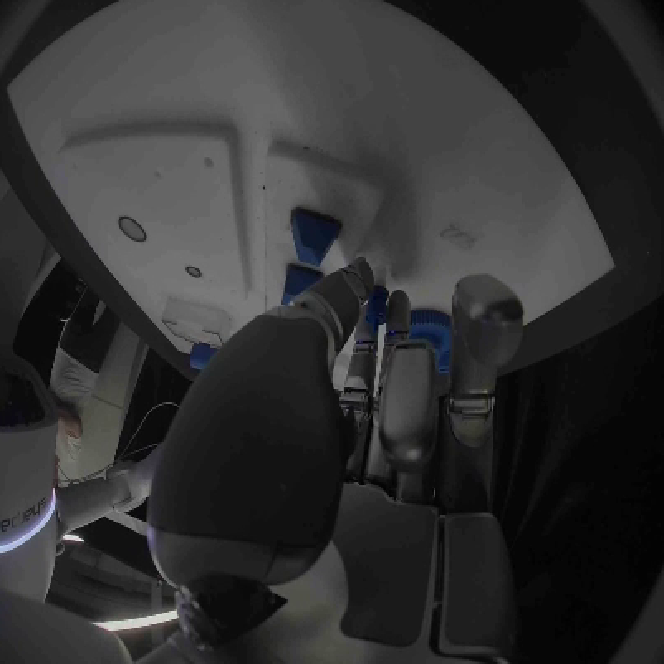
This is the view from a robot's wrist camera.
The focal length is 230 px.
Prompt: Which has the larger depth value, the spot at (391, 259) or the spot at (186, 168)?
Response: the spot at (391, 259)

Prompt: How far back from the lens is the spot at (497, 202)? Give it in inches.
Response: about 3.4 inches

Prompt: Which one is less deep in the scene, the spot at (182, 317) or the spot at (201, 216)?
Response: the spot at (201, 216)

